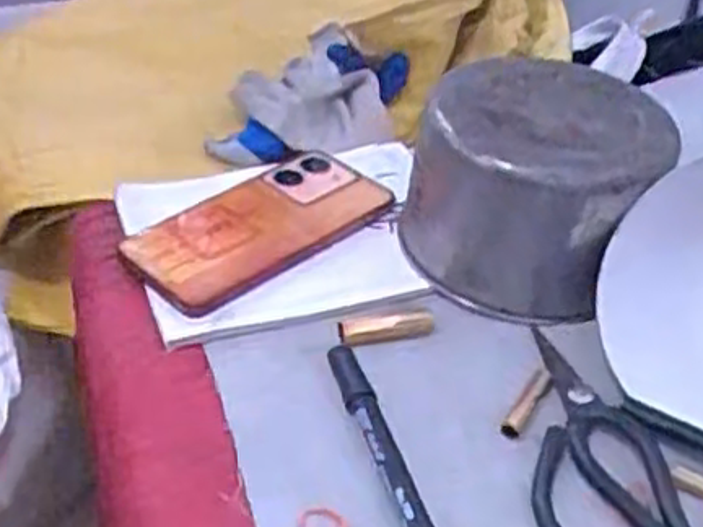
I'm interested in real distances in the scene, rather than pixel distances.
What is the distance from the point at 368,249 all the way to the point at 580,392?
0.150 meters

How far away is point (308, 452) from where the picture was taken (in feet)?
1.520

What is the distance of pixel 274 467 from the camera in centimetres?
46.2

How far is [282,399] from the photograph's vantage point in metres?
0.490

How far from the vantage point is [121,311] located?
0.507m

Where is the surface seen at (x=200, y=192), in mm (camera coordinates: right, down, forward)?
(-93, -43, 592)

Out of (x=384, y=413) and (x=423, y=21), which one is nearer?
(x=384, y=413)

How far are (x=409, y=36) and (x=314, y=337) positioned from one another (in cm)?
33.5

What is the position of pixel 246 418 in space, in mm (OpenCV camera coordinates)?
(-52, 77, 483)

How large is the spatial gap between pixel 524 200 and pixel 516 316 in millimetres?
69

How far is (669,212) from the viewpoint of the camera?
0.492m

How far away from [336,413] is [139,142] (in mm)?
441

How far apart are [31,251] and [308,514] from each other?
0.447 metres

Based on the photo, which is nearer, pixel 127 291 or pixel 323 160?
pixel 127 291

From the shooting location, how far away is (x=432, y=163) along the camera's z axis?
539mm

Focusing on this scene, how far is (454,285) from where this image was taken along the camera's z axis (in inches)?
21.72

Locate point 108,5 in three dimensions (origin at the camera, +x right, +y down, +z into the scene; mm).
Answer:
(-213, -226, 832)

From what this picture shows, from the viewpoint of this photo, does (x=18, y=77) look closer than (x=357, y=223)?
No

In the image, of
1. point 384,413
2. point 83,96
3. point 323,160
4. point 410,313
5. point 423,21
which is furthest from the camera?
point 83,96

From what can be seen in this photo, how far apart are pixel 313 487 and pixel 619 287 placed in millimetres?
190

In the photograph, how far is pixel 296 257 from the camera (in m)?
0.554

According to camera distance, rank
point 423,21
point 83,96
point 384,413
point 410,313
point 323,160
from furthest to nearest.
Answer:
1. point 83,96
2. point 423,21
3. point 323,160
4. point 410,313
5. point 384,413

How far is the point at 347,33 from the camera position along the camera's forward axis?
0.741 meters
